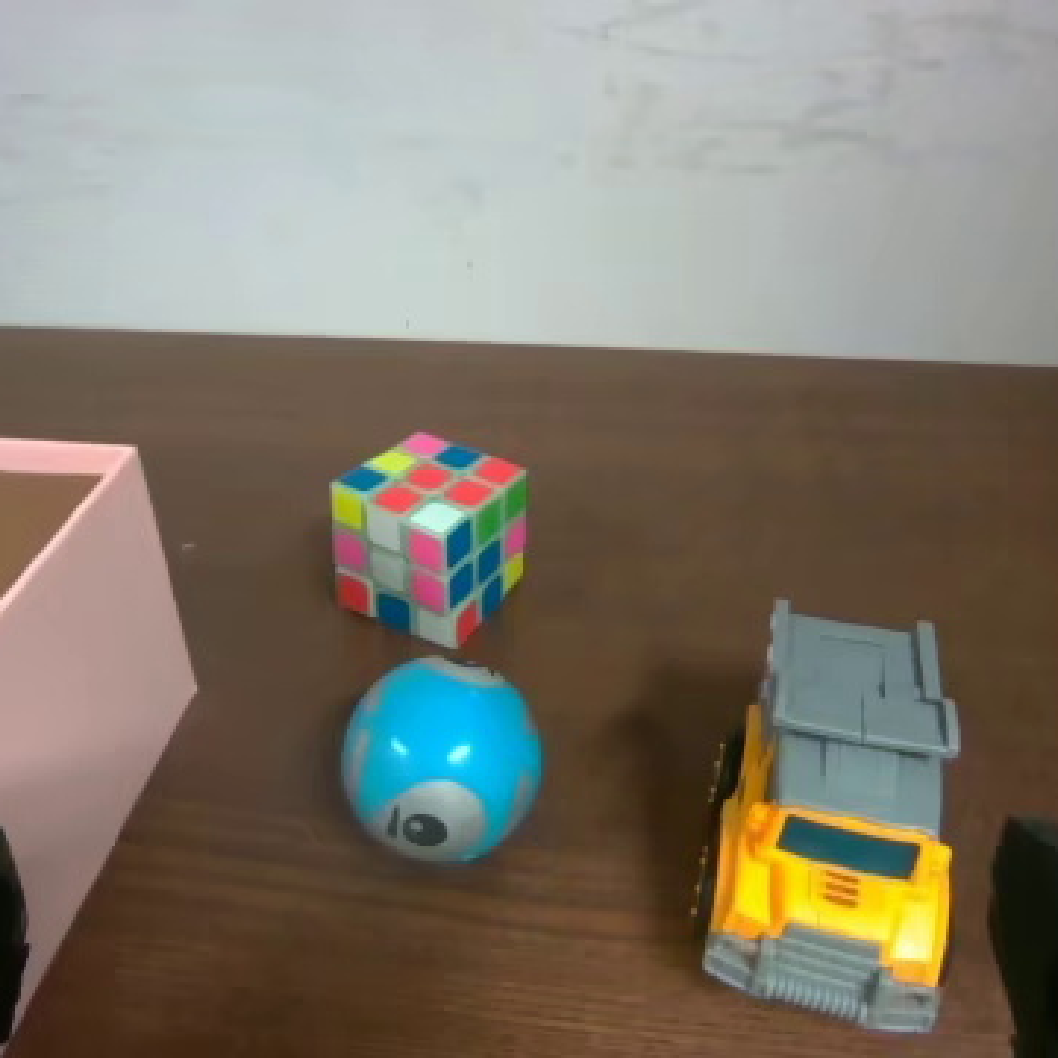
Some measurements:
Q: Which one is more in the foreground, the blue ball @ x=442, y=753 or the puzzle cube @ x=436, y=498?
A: blue ball
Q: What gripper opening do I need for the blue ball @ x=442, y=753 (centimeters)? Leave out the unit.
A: 6
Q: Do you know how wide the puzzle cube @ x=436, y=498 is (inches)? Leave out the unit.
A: 3
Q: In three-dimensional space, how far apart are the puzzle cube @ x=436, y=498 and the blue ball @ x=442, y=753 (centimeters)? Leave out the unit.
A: 12
